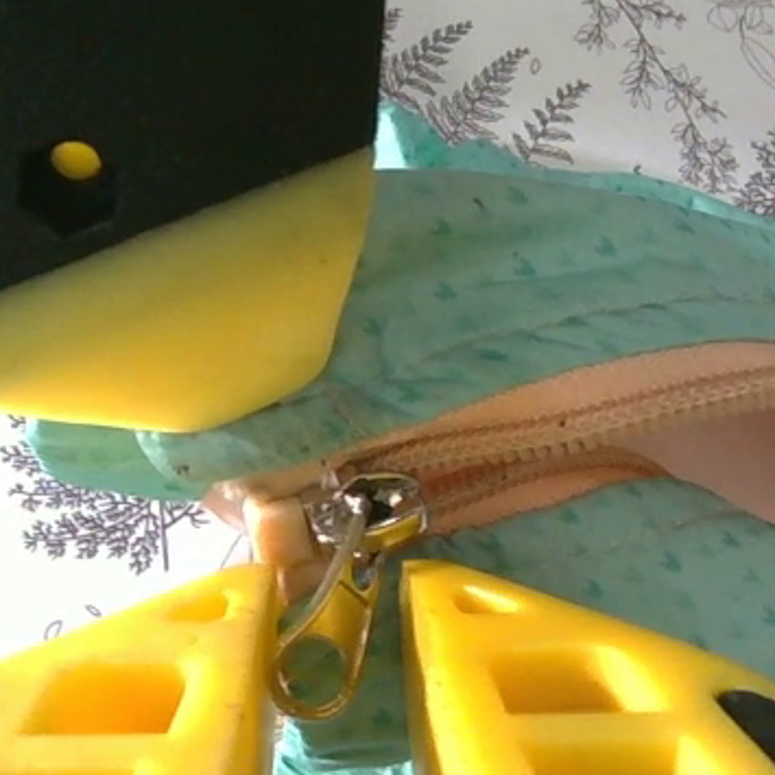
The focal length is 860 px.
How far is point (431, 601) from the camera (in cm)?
7.9
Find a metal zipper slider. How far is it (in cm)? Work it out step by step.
Location: (376, 514)
Edge pixels: (284, 711), (384, 474)
Span in the image = √((384 - 284)² + (711 - 474)²) = 257 px
Actual span ≈ 2.5 cm
Depth = focal length · actual span / span in the image = 860 · 2.5 / 257 = 8.4 cm
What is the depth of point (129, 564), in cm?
19.4
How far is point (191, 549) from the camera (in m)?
0.196
